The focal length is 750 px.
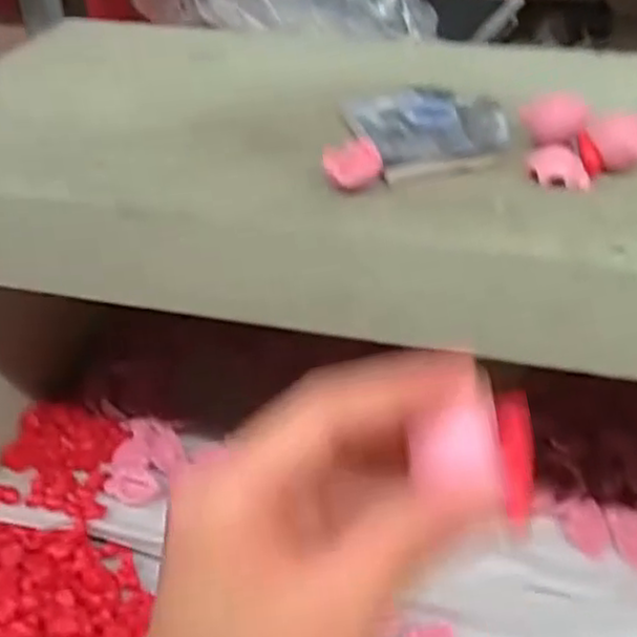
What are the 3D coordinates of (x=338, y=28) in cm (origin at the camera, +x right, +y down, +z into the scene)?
(2.8, -40.4, 104.3)

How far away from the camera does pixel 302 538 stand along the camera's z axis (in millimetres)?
191

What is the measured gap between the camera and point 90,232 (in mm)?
385

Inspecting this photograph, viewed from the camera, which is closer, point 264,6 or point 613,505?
point 613,505

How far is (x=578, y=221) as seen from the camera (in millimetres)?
358

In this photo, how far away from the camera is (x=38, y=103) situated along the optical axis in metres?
0.48

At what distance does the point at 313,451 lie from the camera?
0.19m

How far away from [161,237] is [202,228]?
0.070 ft

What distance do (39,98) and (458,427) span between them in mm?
401

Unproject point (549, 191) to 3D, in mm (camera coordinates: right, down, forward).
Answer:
(114, -63, 375)

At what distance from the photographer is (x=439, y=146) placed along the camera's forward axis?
407 millimetres

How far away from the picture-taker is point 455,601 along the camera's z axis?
511 millimetres

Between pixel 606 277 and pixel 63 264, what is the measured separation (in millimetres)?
271

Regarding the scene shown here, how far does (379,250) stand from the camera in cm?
35.5

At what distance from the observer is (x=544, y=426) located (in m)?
0.59

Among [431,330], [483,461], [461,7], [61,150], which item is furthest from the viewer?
[461,7]

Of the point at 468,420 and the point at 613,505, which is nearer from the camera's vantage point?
the point at 468,420

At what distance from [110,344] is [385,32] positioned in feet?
2.23

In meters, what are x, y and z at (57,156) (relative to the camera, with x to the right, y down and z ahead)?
(-0.147, -0.091, 0.419)

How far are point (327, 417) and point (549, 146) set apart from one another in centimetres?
25.8

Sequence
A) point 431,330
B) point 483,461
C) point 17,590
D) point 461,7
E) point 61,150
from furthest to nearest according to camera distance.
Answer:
point 461,7, point 17,590, point 61,150, point 431,330, point 483,461

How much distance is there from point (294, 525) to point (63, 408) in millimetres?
467

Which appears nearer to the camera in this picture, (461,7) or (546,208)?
(546,208)
